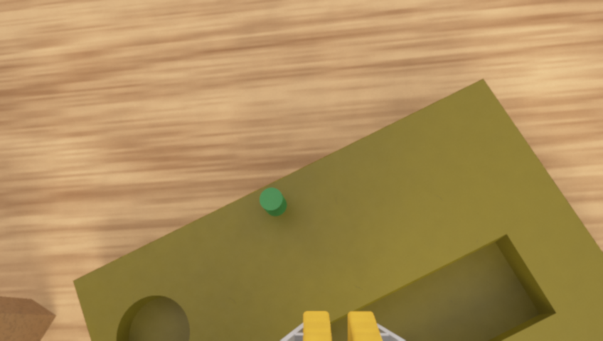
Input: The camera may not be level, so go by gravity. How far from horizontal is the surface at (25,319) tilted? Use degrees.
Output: 90
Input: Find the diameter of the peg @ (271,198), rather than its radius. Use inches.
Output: 0.4
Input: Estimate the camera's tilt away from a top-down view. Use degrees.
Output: 19
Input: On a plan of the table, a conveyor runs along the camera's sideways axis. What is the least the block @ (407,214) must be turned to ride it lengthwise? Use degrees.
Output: 25
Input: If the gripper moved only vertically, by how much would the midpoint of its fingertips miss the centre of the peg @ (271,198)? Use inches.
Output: 2.3
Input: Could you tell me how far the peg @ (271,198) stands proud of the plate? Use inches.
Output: 0.4
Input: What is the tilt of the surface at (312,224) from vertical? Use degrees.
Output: 90
